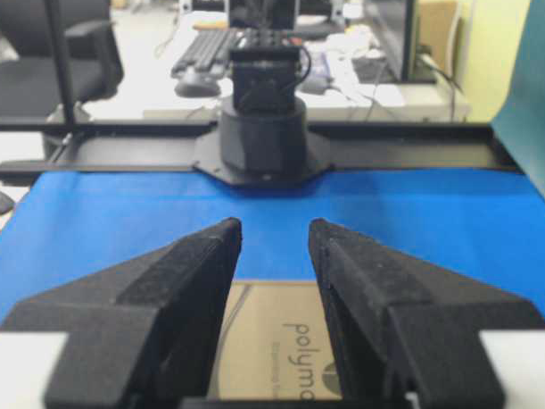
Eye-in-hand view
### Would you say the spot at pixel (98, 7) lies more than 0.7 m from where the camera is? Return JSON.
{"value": true}

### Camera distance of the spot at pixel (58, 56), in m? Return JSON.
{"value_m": 0.630}

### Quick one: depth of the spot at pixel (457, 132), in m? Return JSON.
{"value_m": 0.642}

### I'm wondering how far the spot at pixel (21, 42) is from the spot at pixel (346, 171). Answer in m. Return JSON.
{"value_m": 1.351}

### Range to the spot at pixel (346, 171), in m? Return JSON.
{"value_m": 0.563}

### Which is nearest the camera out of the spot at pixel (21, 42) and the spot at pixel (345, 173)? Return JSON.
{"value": "spot at pixel (345, 173)"}

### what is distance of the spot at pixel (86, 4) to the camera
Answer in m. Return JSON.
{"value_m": 1.525}

